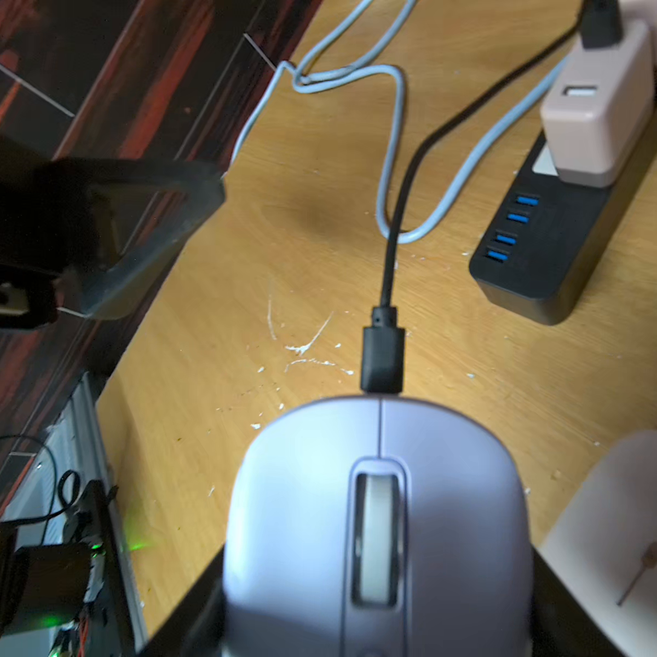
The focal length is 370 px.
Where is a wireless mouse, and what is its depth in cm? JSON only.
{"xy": [376, 522], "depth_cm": 6.4}
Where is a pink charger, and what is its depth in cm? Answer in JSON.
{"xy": [597, 114], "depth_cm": 14.3}
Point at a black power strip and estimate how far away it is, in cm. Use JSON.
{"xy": [557, 238], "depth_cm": 17.1}
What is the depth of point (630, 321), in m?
0.171
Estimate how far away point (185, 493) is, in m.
0.331
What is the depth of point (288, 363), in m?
0.305
